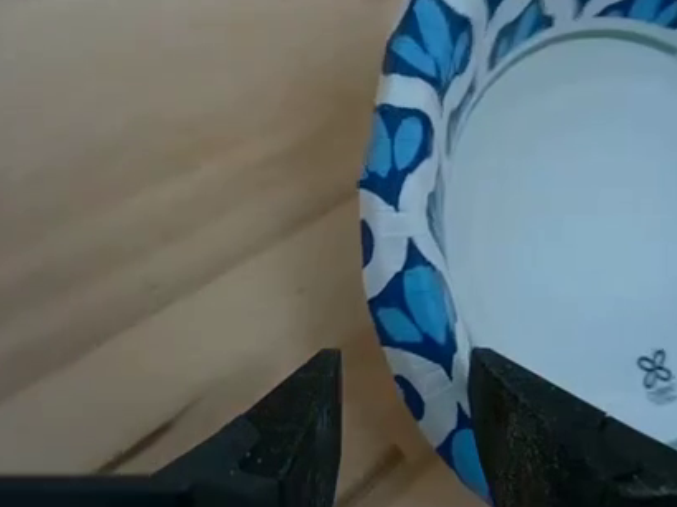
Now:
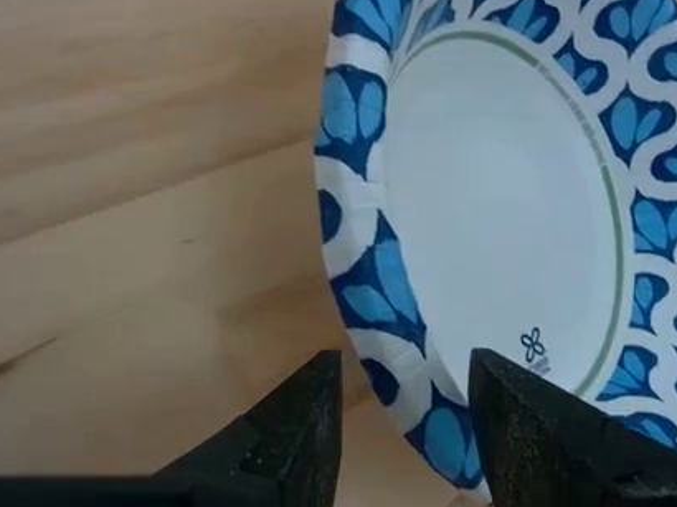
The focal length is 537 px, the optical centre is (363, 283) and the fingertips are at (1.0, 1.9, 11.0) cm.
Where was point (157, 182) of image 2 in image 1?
[266, 240]
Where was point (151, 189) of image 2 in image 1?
[262, 247]
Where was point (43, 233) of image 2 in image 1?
[181, 301]
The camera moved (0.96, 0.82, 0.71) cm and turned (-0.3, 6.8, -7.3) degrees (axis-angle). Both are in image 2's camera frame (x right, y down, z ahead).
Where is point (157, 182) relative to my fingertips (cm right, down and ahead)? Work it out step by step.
Match in image 1: (266, 240)
Lens distortion: small
Corrected for the turn = (266, 240) rotated by (0.3, -6.8, 7.3) degrees = (205, 219)
Parallax in x = 205 − 157 = 48 px
Pixels from centre = 205 − 363 = -158 px
Depth = (focal length × move right − pixels from centre × move ahead) / parallax = (537 × 0.96 − (-158) × 0.71) / 48 = (515.52 − (-112.18)) / 48 = 627.7 / 48 = 13.1 cm
Right of the camera = (x − centre x) × depth / focal length = (157 − 363) × 13.1 / 537 = -5.0 cm
Down from the camera = (y − centre y) × depth / focal length = (182 − 283) × 13.1 / 537 = -2.5 cm
From the fingertips = (right, down, depth) − fingertips = (-5.0, -2.5, 13.1) − (1.0, 1.9, 11.0) = (-6.0, -4.4, 2.1) cm
Between the fingers? no
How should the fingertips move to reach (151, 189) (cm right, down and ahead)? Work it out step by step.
Match in image 1: (262, 247)
Lens distortion: small
Corrected for the turn = (262, 247) rotated by (0.3, -6.8, 7.3) degrees = (200, 226)
Parallax in x = 200 − 151 = 49 px
Pixels from centre = 200 − 363 = -163 px
Depth = (focal length × move right − pixels from centre × move ahead) / parallax = (537 × 0.96 − (-163) × 0.71) / 49 = (515.52 − (-115.73)) / 49 = 631.25 / 49 = 12.9 cm
Right of the camera = (x − centre x) × depth / focal length = (151 − 363) × 12.9 / 537 = -5.1 cm
Down from the camera = (y − centre y) × depth / focal length = (189 − 283) × 12.9 / 537 = -2.3 cm
From the fingertips = (right, down, depth) − fingertips = (-5.1, -2.3, 12.9) − (1.0, 1.9, 11.0) = (-6.1, -4.2, 1.9) cm
Between the fingers? no
